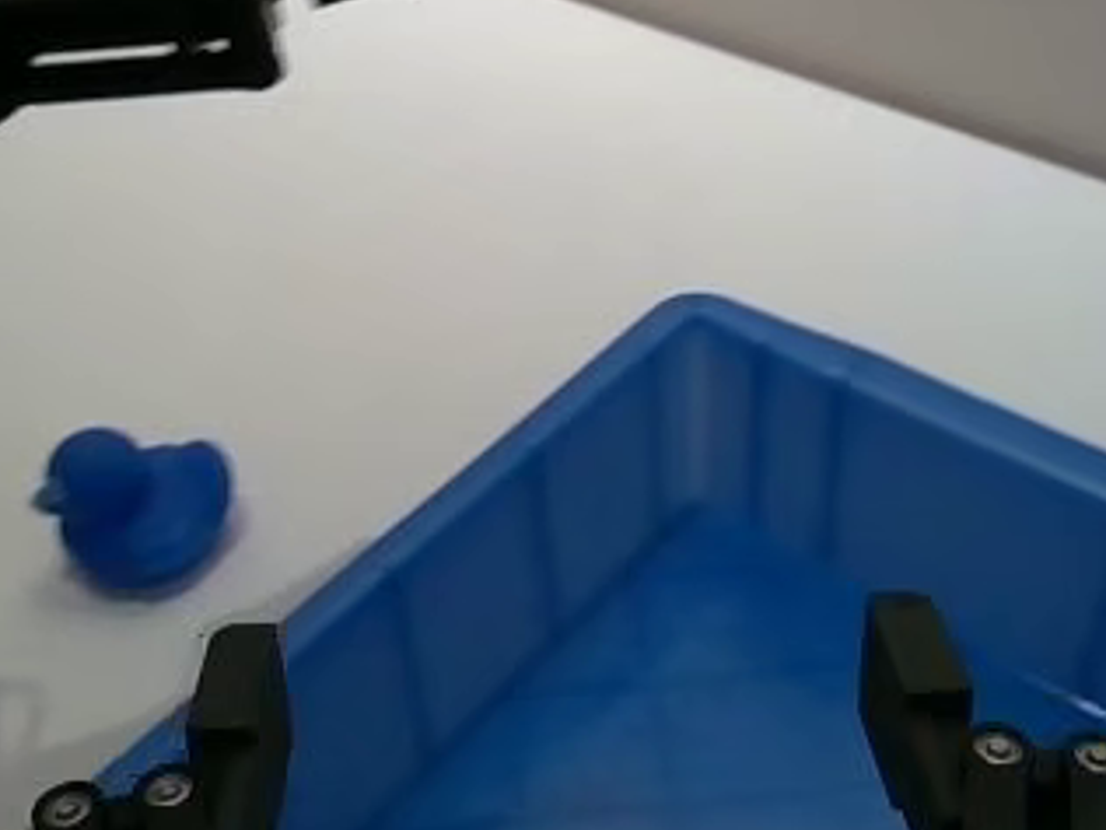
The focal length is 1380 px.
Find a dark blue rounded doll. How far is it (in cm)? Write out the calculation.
Pixel: (138, 509)
Edges: (35, 502), (229, 529)
Apparent size = sqrt((229 - 35)**2 + (529 - 502)**2) = 196 px
Real size ~ 5.3 cm
Depth = focal length * real size / apparent size = 1380 * 5.3 / 196 = 37.3 cm
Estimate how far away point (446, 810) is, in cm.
32.5
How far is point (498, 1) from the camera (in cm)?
66.0
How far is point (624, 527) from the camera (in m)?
0.373
